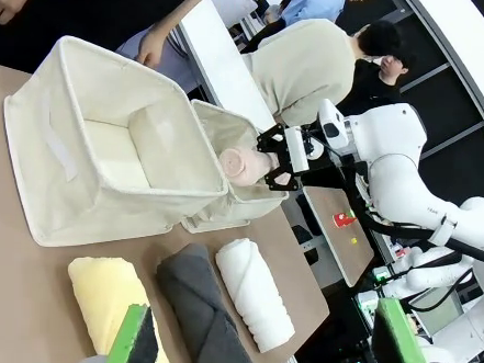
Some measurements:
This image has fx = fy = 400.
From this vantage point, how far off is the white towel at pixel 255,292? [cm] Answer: 69.0
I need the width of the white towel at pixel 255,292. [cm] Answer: 8.5
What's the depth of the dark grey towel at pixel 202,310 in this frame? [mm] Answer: 524
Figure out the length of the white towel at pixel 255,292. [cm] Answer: 21.0
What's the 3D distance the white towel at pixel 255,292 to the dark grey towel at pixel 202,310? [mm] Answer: 180
